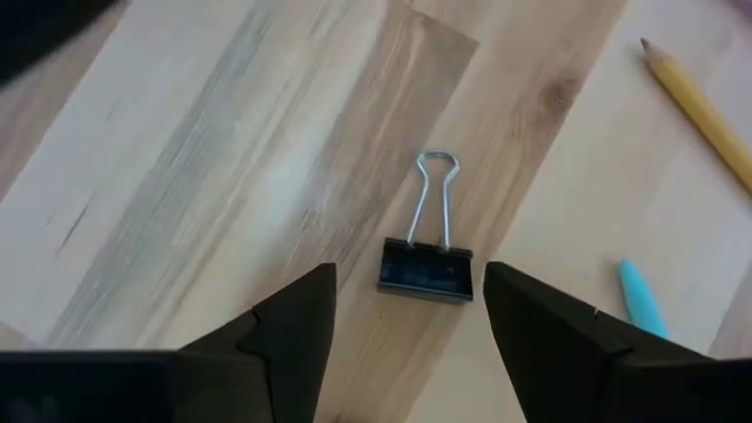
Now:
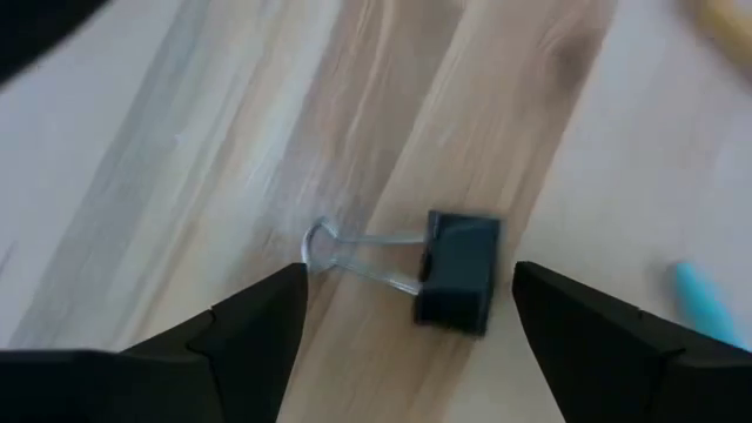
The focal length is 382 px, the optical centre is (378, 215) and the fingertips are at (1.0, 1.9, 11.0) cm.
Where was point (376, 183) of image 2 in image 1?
[396, 178]
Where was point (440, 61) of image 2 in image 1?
[455, 86]
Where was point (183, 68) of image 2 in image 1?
[244, 72]
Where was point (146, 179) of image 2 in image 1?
[205, 158]
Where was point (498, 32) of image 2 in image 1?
[503, 68]
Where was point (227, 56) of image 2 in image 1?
[280, 68]
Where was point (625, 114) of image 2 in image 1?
[596, 142]
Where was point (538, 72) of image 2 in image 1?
[532, 102]
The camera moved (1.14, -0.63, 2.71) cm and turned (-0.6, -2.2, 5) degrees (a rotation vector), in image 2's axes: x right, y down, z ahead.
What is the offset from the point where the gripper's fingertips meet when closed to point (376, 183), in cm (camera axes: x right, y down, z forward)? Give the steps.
Same point in image 1: (396, 178)
Lens distortion: small
Corrected for the turn = (396, 178) rotated by (0.6, 2.2, -5) degrees = (407, 172)
Shift in x = 407 - 376 = 31 px
Pixels from centre = 407 - 378 = 29 px
Depth = (focal length * move right - pixels from centre * move ahead) / shift = (382 * 1.14 - 29 * 2.71) / 31 = (435.48 - 78.59) / 31 = 356.89 / 31 = 11.5 cm
Right of the camera = (x - centre x) * depth / focal length = (376 - 378) * 11.5 / 382 = -0.1 cm
Down from the camera = (y - centre y) * depth / focal length = (183 - 215) * 11.5 / 382 = -1.0 cm
From the fingertips = (right, down, depth) - fingertips = (-0.1, -1.0, 11.5) - (1.0, 1.9, 11.0) = (-1.1, -2.9, 0.5) cm
Between the fingers? no
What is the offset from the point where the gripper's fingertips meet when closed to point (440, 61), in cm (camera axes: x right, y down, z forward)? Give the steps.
Same point in image 1: (455, 86)
Lens distortion: small
Corrected for the turn = (455, 86) rotated by (0.6, 2.2, -5) degrees = (459, 74)
Shift in x = 459 - 440 = 19 px
Pixels from centre = 459 - 378 = 81 px
Depth = (focal length * move right - pixels from centre * move ahead) / shift = (382 * 1.14 - 81 * 2.71) / 19 = (435.48 - 219.51) / 19 = 215.97 / 19 = 11.4 cm
Right of the camera = (x - centre x) * depth / focal length = (440 - 378) * 11.4 / 382 = 1.9 cm
Down from the camera = (y - centre y) * depth / focal length = (61 - 215) * 11.4 / 382 = -4.6 cm
From the fingertips = (right, down, depth) - fingertips = (1.9, -4.6, 11.4) - (1.0, 1.9, 11.0) = (0.9, -6.5, 0.4) cm
Between the fingers? no
